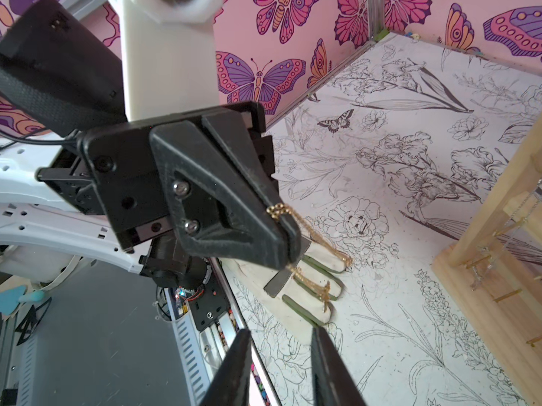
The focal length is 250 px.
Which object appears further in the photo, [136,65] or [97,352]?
[97,352]

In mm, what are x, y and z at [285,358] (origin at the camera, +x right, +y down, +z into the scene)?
(23, 229, 398)

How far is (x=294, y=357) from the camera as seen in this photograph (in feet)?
1.292

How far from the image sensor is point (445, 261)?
1.192 feet

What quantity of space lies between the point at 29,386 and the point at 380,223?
80.3 centimetres

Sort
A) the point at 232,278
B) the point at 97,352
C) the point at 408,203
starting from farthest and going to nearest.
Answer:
1. the point at 97,352
2. the point at 232,278
3. the point at 408,203

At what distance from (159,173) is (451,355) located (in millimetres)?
405

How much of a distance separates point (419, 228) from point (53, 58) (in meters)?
0.473

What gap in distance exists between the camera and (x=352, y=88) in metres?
0.639

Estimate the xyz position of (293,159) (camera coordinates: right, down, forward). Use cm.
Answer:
(5.4, -9.9, 59.8)

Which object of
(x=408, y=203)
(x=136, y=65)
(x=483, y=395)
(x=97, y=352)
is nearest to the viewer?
(x=136, y=65)

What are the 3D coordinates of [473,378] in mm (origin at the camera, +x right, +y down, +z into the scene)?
(252, 203, 303)

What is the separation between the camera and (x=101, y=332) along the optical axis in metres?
0.558

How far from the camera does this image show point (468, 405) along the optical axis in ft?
0.966

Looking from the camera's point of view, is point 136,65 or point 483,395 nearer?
point 136,65

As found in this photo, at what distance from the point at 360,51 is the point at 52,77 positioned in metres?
0.787

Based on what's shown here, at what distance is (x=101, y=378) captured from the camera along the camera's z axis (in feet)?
1.652

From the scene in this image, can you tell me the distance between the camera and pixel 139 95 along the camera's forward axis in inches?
4.87

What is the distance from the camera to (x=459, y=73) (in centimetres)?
53.1

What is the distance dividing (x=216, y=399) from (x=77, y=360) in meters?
0.678

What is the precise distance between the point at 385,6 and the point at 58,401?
1.178 m

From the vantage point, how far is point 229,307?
473 mm
